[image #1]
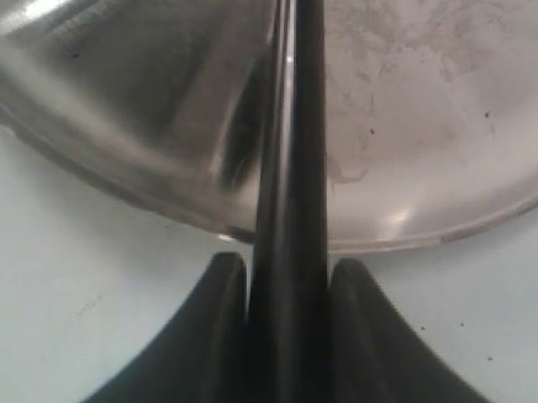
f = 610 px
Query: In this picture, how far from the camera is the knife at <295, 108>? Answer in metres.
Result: 0.134
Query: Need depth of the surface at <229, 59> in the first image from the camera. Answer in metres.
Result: 0.170
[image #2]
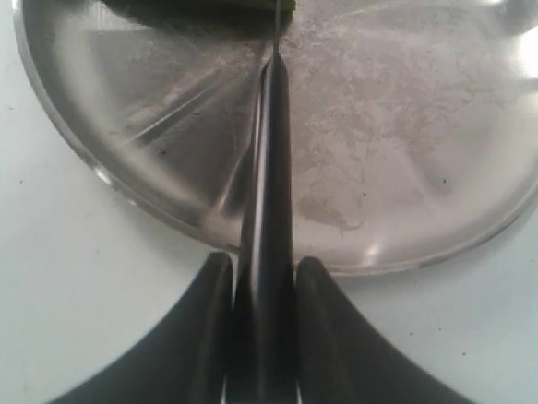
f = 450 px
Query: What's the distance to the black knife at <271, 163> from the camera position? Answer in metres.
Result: 0.136
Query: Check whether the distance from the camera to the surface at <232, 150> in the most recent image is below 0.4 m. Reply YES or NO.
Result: YES
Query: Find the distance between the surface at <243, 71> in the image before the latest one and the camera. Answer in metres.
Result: 0.170
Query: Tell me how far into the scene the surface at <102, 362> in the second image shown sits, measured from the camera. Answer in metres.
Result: 0.151
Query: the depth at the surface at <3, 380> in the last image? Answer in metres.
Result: 0.145
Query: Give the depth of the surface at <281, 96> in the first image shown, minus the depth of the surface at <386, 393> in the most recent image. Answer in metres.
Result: 0.071
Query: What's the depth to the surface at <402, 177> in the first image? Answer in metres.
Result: 0.176
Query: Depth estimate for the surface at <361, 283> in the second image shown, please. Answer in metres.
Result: 0.178
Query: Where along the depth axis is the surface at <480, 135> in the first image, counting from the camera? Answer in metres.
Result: 0.185
